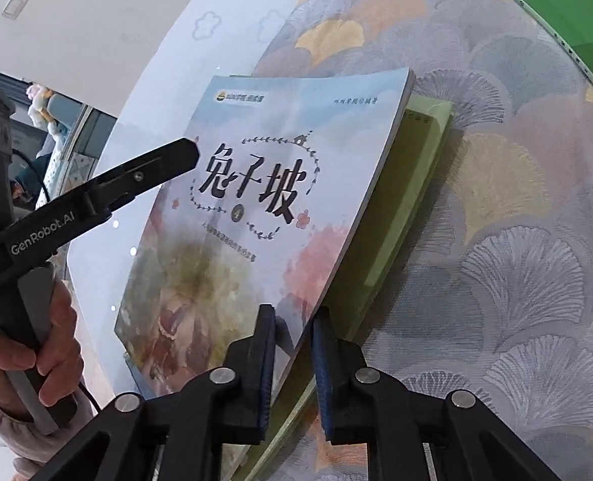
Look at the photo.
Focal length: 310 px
In three-dimensional space, how far apart are the light green book located at column 408, row 202 and pixel column 337, row 362? No need to be exact. 0.07 m.
What's the camera depth reading for the light green book located at column 408, row 202? No need to be exact. 0.12 m.
Identify the one closer to the camera: the patterned mat located at column 539, row 232 or pixel column 247, row 194. The patterned mat located at column 539, row 232.
Tell me: pixel column 410, row 235 or pixel column 161, row 116, which is nearer the camera? Pixel column 410, row 235.
Let me know whether pixel column 83, row 109 is farther from the camera than 0.5 m. (yes/no) Yes.
depth from camera for pixel column 337, row 362
No need to be exact. 0.08 m.
